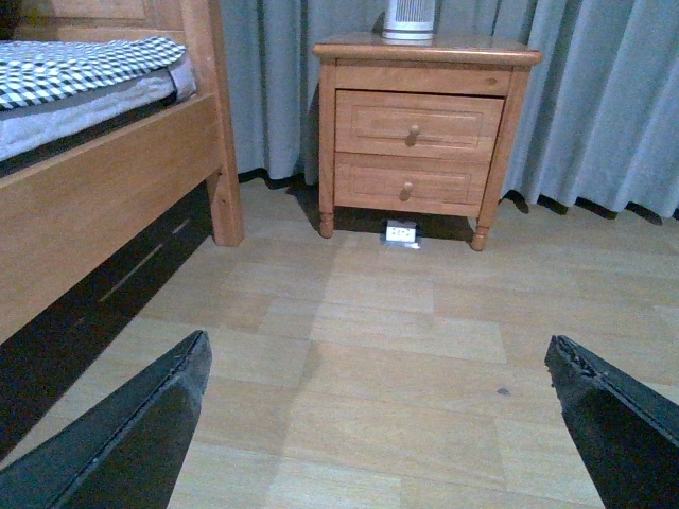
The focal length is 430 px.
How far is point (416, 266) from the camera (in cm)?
108.1
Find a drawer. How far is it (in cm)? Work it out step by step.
Location: (378, 122)
Edge pixels: (337, 121), (497, 131)
Span in pixels = √((497 - 337)² + (131 - 121)²) = 160 px
Physical span ≈ 36.9 cm
Depth = focal length · physical span / span in pixels = 430 · 36.9 / 160 = 99.2 cm
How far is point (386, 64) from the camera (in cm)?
91.3
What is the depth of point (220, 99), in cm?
88.8
